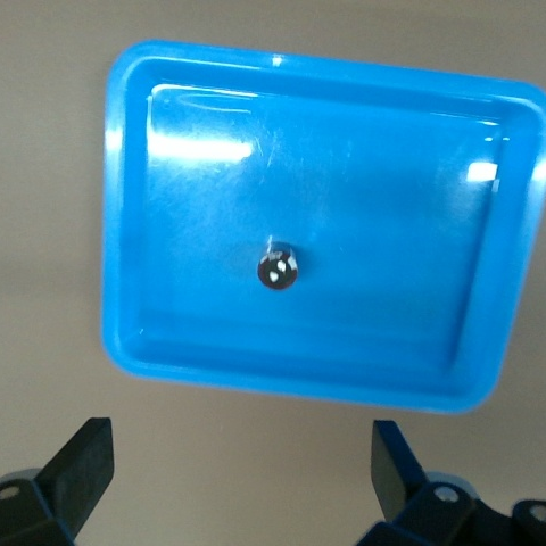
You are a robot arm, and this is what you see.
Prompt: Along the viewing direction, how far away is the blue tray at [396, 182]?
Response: ~36.0 cm

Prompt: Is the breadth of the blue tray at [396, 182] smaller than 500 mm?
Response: yes

